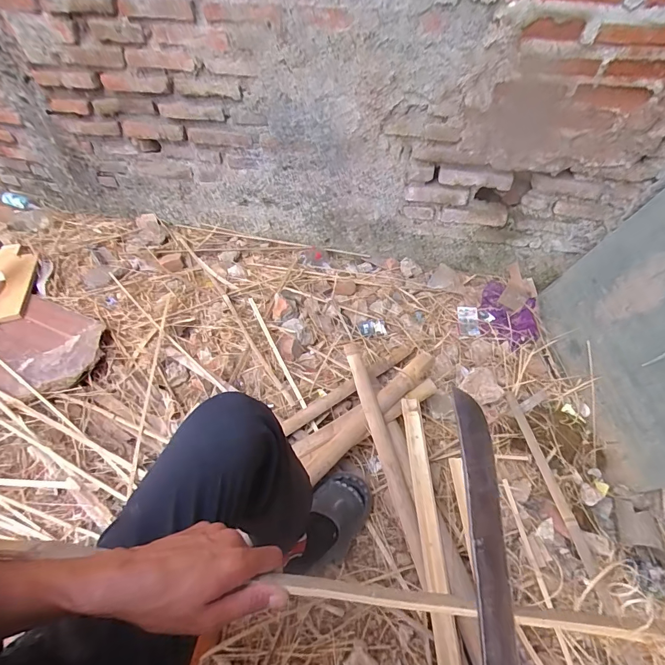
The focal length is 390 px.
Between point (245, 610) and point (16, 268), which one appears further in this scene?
point (16, 268)

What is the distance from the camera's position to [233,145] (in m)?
1.243

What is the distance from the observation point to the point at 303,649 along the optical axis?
721 mm

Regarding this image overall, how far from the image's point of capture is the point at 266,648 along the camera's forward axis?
0.723 m

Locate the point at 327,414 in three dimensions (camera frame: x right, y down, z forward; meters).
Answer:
(-0.013, 0.219, 1.032)

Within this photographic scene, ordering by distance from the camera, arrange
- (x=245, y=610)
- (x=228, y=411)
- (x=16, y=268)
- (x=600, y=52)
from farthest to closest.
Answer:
(x=16, y=268), (x=600, y=52), (x=228, y=411), (x=245, y=610)

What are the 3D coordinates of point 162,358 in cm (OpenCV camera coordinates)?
(-48.3, 7.4, 109.6)

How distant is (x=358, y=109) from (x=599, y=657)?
135.9 centimetres

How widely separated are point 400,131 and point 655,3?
585 mm

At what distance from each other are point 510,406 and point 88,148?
5.141ft

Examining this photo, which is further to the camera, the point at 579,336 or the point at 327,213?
the point at 327,213

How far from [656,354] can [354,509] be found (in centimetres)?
78.4

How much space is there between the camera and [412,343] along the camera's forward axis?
1.192 meters

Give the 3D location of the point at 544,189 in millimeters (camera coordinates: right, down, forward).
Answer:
(638, -430, 1162)

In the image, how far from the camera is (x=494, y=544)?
1.155 feet

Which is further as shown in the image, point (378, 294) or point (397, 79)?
point (378, 294)

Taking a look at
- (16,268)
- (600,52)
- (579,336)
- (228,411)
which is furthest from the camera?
(16,268)

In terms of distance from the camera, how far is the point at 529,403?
107.1 cm

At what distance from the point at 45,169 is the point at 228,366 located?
1.052 metres

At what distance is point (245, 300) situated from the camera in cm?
122.9

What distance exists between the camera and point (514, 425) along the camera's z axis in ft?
3.354

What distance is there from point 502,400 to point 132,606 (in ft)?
3.205

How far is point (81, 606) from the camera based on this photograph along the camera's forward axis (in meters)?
0.307
